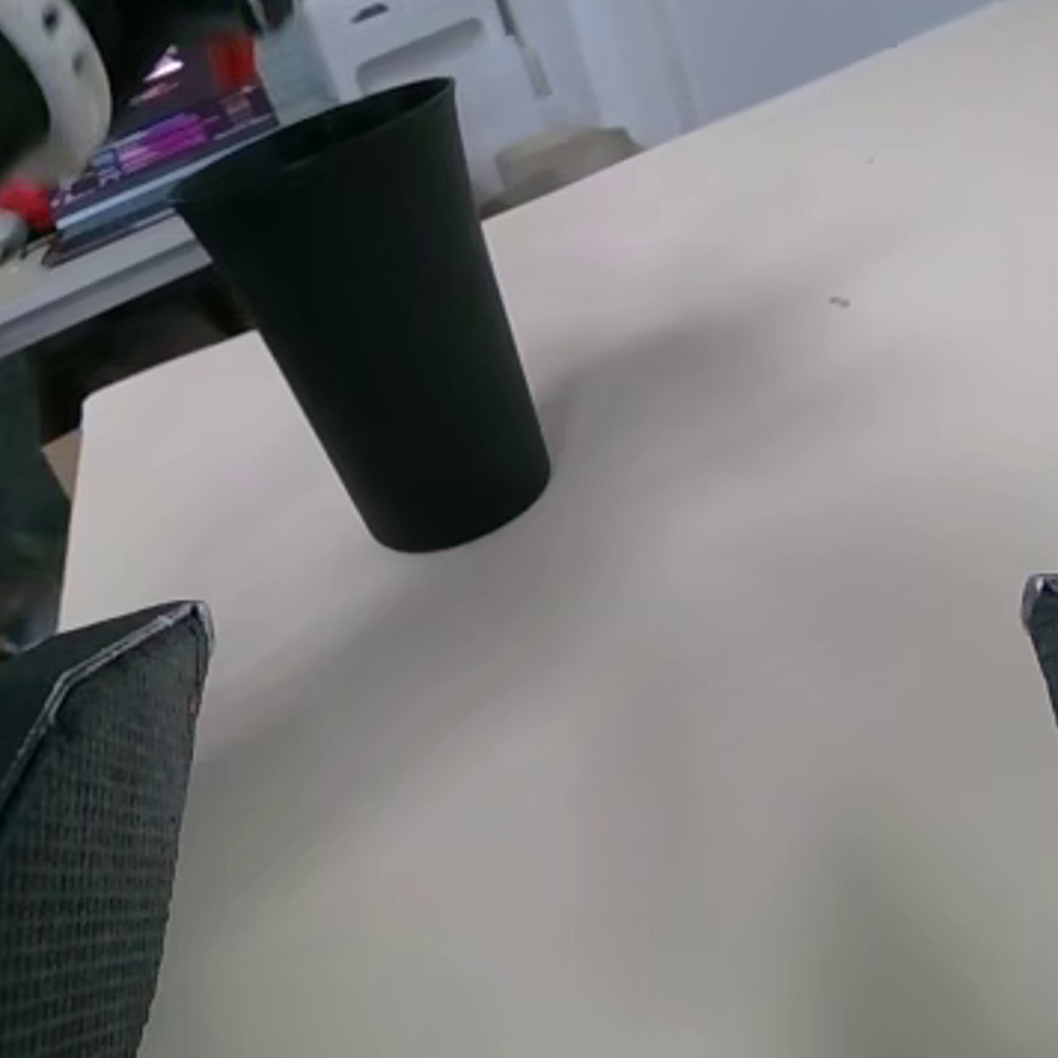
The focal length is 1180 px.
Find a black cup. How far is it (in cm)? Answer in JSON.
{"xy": [370, 304], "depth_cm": 30.1}
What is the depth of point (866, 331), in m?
0.36
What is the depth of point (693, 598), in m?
0.28
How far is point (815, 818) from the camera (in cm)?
20.1
